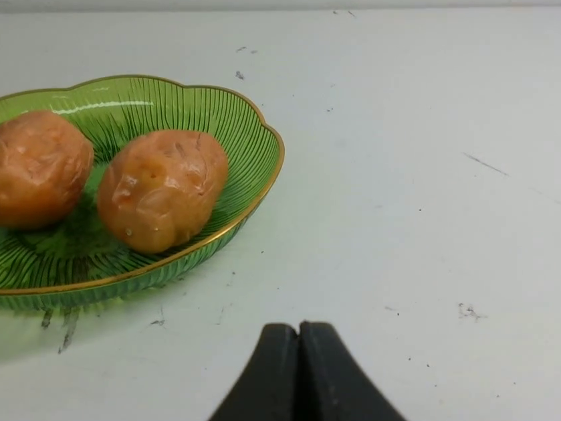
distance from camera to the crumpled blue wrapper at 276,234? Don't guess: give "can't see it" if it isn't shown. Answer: can't see it
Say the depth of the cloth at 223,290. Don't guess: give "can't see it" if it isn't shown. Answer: can't see it
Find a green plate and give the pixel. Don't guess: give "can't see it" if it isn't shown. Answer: 239,127
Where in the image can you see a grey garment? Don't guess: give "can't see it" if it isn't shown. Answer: can't see it
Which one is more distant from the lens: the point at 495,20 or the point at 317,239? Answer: The point at 495,20 is deeper.
